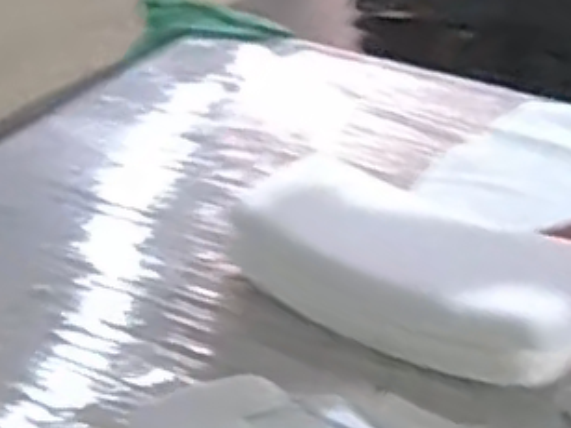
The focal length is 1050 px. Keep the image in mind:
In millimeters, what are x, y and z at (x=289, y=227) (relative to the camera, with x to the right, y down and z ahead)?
(2, 19, 1333)

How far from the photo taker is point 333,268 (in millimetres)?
1313

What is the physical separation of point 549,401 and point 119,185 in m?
0.814

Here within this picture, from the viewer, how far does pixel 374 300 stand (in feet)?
4.242

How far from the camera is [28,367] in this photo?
1274mm

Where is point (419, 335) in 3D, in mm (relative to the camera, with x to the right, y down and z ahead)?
(153, 145, 1266)

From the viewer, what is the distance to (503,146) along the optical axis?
5.730 feet

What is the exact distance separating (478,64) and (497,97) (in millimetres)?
801

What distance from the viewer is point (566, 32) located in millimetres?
2674

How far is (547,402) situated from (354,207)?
31.6 centimetres

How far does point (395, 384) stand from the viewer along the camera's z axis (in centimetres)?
128.3

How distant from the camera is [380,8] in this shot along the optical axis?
2856 mm

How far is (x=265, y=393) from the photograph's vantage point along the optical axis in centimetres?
115.1

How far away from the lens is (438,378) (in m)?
1.263

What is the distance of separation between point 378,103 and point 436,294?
2.509ft

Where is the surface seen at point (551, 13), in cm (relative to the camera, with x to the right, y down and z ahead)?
(60.5, -45.8, 267.3)
